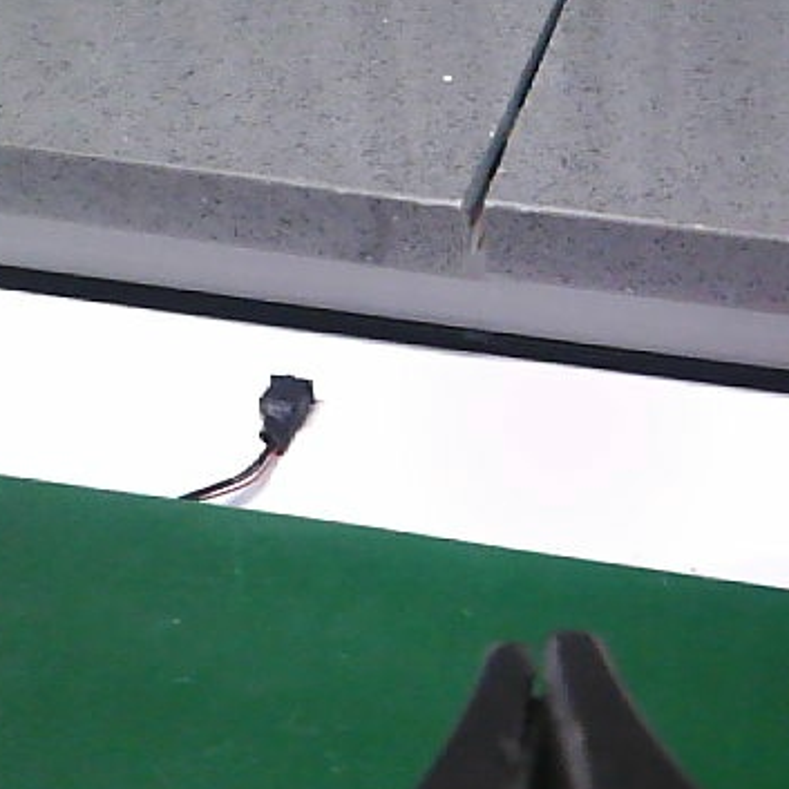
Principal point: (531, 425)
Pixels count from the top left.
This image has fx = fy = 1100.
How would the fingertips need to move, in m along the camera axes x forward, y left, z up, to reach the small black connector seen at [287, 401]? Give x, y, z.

0.395, 0.117, 0.044

